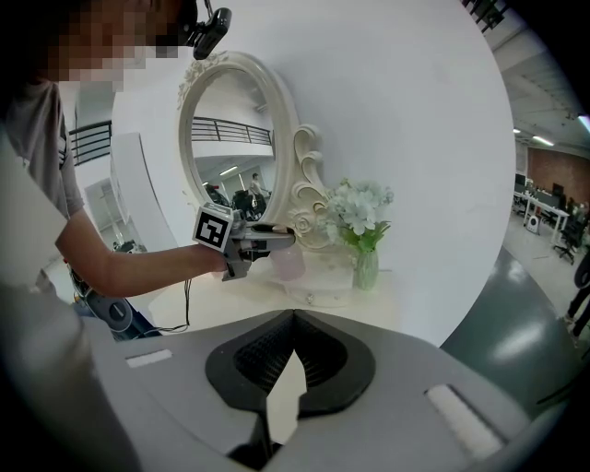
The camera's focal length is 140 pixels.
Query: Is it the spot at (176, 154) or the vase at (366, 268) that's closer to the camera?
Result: the vase at (366, 268)
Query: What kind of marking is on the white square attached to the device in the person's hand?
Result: A black-and-white square marker pattern
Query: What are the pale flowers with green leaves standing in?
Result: The flowers are standing in a greenish, see-through vase.
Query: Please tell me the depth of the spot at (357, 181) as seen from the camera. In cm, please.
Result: approximately 30.4 cm
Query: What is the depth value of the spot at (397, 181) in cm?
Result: approximately 26.6 cm
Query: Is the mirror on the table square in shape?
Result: No, the mirror is oval.
